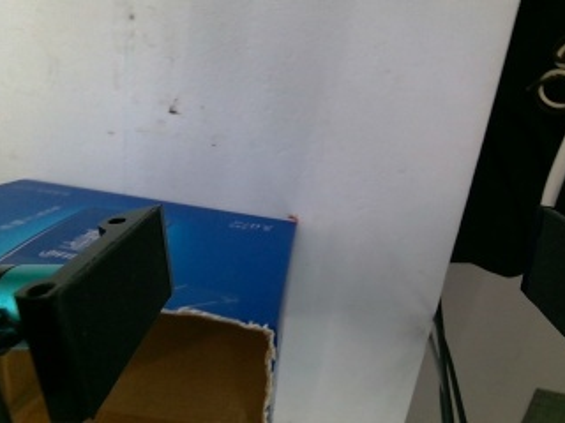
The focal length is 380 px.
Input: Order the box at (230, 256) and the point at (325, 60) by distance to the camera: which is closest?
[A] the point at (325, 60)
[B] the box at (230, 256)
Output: [B] the box at (230, 256)
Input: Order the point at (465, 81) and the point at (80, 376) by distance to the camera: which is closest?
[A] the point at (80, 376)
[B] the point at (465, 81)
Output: [A] the point at (80, 376)
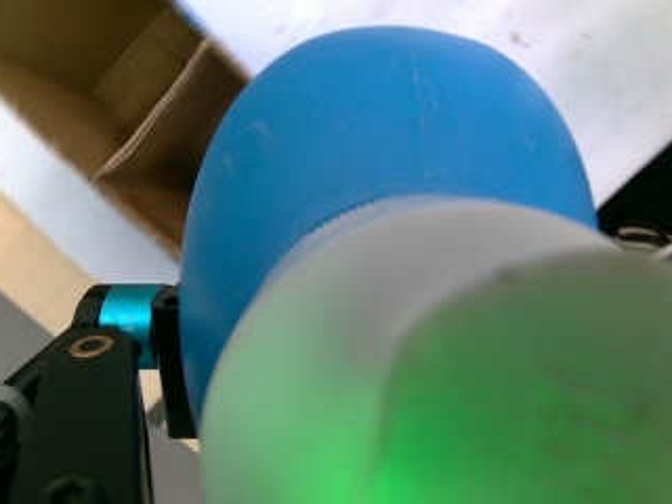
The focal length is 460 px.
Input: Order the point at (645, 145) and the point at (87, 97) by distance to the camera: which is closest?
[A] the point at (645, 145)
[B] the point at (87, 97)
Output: [B] the point at (87, 97)
